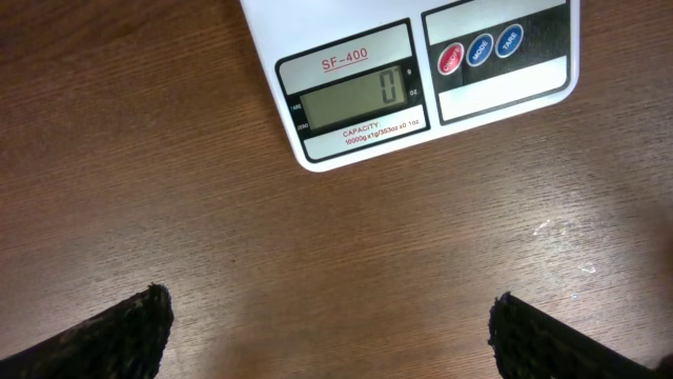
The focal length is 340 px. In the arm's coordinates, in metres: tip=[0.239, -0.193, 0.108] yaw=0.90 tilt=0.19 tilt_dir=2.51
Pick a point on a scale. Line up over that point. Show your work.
Scale: at (393, 73)
Where the gripper would land: (337, 195)
Error right in the image ≈ 0.028 m
Error up in the image ≈ 0.069 m
Image right, in the arm's axes = (cos(yaw), sin(yaw)) = (cos(0.90), sin(0.90)) = (0.622, 0.783)
Image up, in the arm's axes = (-sin(yaw), cos(yaw)) = (-0.783, 0.622)
Move = error right × image right + error up × image up = 0.028 × (0.622, 0.783) + 0.069 × (-0.783, 0.622) = (-0.037, 0.065) m
New position = tip + move = (0.239, -0.193) + (-0.037, 0.065) = (0.202, -0.128) m
Distance to move = √((-0.037)² + 0.065²) = 0.075 m
Lined up before moving (within 0.02 m)? 0.075 ≥ 0.02, so no
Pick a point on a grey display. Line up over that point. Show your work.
Grey display: at (372, 93)
Where the gripper would land: (337, 195)
Error right in the image ≈ 0.018 m
Error up in the image ≈ 0.060 m
Image right, in the arm's axes = (cos(yaw), sin(yaw)) = (cos(0.90), sin(0.90)) = (0.622, 0.783)
Image up, in the arm's axes = (-sin(yaw), cos(yaw)) = (-0.783, 0.622)
Move = error right × image right + error up × image up = 0.018 × (0.622, 0.783) + 0.060 × (-0.783, 0.622) = (-0.036, 0.051) m
New position = tip + move = (0.239, -0.193) + (-0.036, 0.051) = (0.203, -0.142) m
Distance to move = √((-0.036)² + 0.051²) = 0.062 m
Lined up before moving (within 0.02 m)? 0.062 ≥ 0.02, so no
